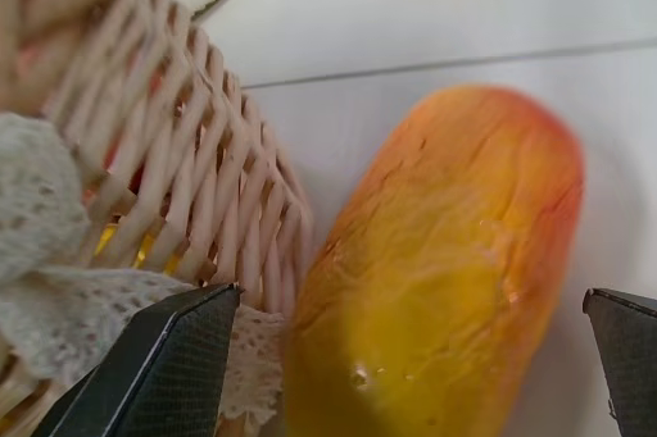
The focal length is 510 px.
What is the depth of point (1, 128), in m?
0.067
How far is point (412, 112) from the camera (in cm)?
12.6
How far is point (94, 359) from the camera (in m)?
0.077
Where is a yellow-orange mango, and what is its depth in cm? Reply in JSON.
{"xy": [436, 321], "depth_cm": 9.1}
